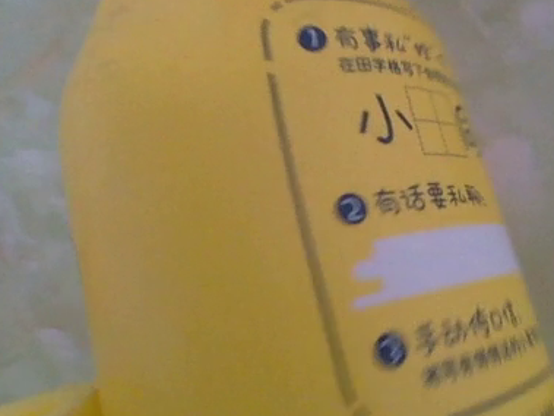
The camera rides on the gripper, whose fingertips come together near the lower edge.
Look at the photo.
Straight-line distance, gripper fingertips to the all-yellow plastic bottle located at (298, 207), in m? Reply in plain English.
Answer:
The gap from the gripper tips to the all-yellow plastic bottle located at (298, 207) is around 0.041 metres.
